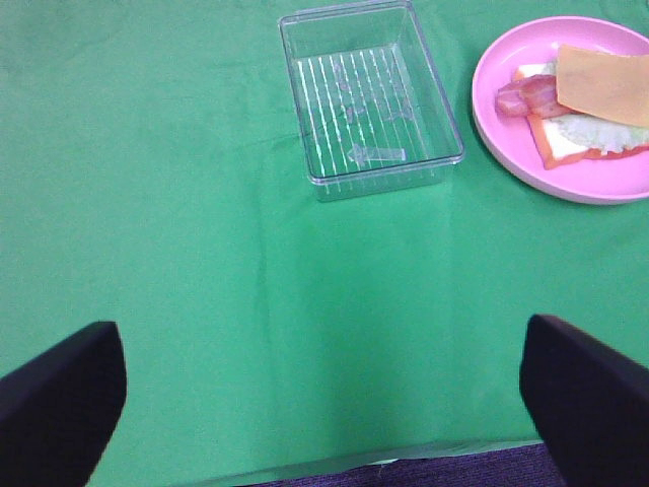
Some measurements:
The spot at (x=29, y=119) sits 49.4 cm from the camera.
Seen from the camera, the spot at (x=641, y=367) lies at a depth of 9.2 cm.
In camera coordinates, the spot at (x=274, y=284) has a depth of 42.2 cm.
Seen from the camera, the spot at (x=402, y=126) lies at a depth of 48.8 cm.
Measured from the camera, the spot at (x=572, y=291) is 41.9 cm away.
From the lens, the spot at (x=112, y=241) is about 43.9 cm away.
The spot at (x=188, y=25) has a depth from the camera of 54.6 cm.
